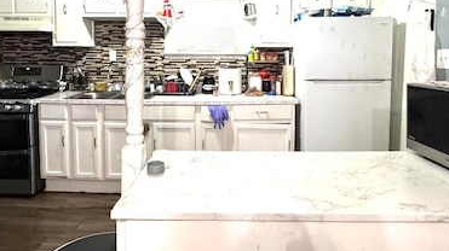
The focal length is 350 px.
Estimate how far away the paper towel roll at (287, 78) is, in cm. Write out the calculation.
Edge pixels: (288, 64), (288, 96)
True span: about 29.1 cm
Span in pixels = 96 - 64 = 32 px
Depth = focal length * true span / span in pixels = 350 * 29.1 / 32 = 318.3 cm
